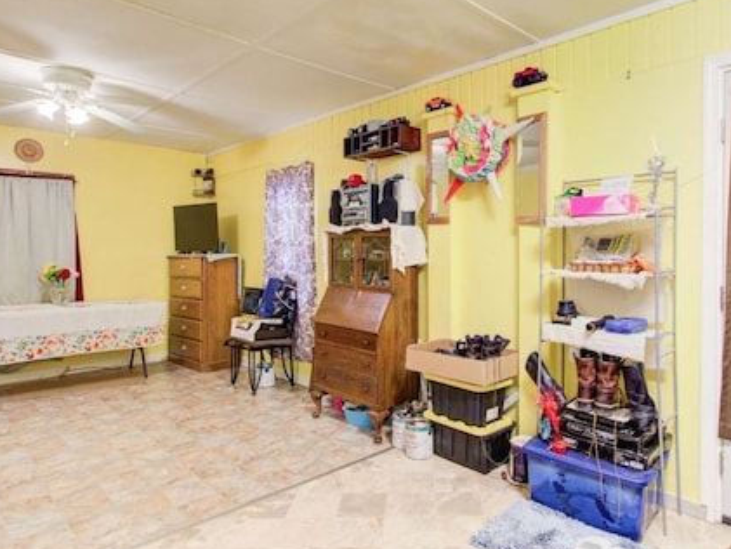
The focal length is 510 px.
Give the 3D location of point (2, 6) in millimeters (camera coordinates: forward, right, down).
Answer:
(2662, -1768, -1332)

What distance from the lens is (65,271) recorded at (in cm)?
537

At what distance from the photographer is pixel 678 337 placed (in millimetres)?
2307

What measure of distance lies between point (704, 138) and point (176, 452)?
3504mm

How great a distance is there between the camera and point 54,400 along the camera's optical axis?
4.72m

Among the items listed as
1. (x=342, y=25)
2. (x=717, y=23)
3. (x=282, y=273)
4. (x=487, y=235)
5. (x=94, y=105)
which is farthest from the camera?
(x=282, y=273)

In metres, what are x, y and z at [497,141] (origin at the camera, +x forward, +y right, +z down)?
(2.91, 0.80, -0.80)

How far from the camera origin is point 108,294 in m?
5.89

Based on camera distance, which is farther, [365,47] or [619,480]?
[365,47]

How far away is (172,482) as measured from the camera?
302cm

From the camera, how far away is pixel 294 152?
4972 mm

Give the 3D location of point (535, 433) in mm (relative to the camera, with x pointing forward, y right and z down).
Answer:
(2906, 1007, 927)

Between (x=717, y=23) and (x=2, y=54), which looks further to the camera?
(x=2, y=54)

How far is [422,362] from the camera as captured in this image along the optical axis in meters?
3.09

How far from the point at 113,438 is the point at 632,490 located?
3.27 m

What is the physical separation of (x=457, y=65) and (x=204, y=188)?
4029mm

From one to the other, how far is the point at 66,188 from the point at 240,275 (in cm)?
192

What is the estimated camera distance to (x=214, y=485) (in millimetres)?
2937

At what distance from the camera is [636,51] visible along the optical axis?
7.77 feet

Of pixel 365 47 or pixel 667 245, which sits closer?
pixel 667 245

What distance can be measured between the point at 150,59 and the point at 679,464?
3.80 meters

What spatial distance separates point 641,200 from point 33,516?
11.0 feet

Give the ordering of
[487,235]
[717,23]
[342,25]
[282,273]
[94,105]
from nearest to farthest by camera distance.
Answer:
[717,23] → [342,25] → [487,235] → [94,105] → [282,273]
